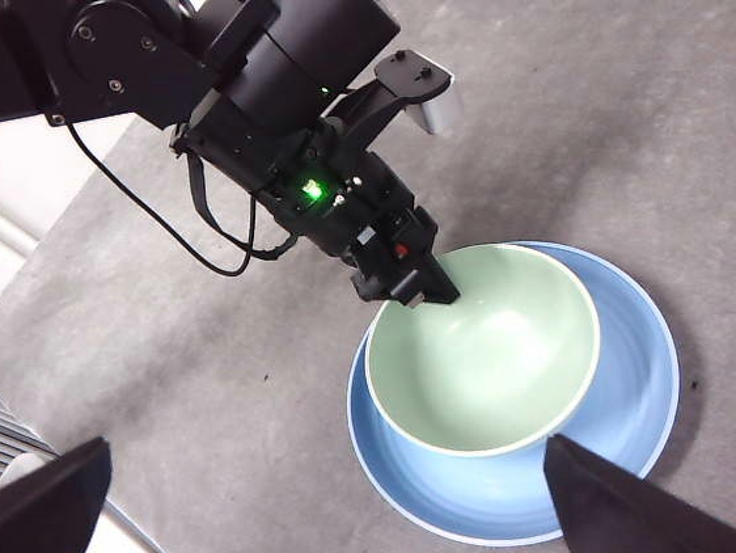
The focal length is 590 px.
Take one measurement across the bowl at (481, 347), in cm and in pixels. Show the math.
Real size ≈ 13.6 cm
Opposite edges: (397, 430), (576, 276)
Size in pixels = sqrt((576 - 397)^2 + (430 - 276)^2) = 236 px
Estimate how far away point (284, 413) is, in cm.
45.6
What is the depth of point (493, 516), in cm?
33.8
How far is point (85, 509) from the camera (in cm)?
11.1
